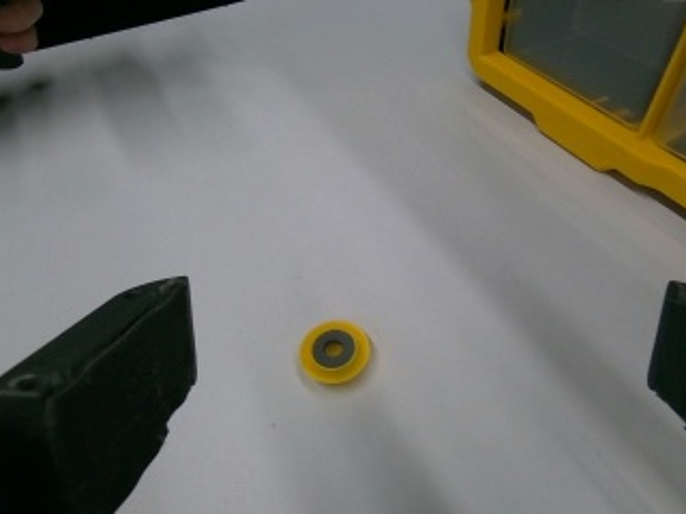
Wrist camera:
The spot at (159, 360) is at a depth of 7.8 centimetres.
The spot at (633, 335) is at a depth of 19.1 centimetres.
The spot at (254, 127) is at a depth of 32.2 centimetres.
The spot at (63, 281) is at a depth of 24.7 centimetres.
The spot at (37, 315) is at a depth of 23.4 centimetres.
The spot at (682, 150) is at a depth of 22.2 centimetres.
